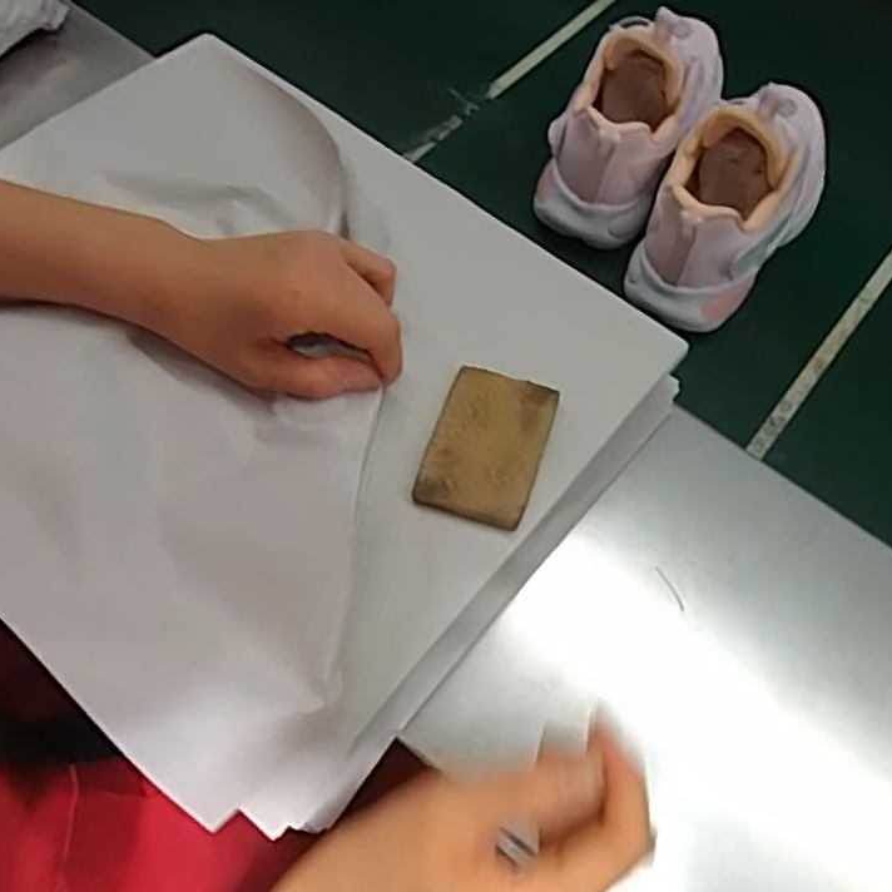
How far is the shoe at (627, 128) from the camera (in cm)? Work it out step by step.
Edges: (690, 17), (560, 234)
Real span across the line of sight ≈ 17.0 cm
Span in the image = √((690 − 560)² + (234 − 17)²) = 253 px
Focal length ≈ 810 px
Distance = focal length × real span / span in the image = 810 × 17.0 / 253 = 54.4 cm
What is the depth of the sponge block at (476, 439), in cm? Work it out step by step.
Edges: (507, 375), (462, 519)
Real span across the line of sight ≈ 6.9 cm
Span in the image = √((507 − 462)² + (519 − 375)²) = 151 px
Distance = focal length × real span / span in the image = 810 × 6.9 / 151 = 37.0 cm
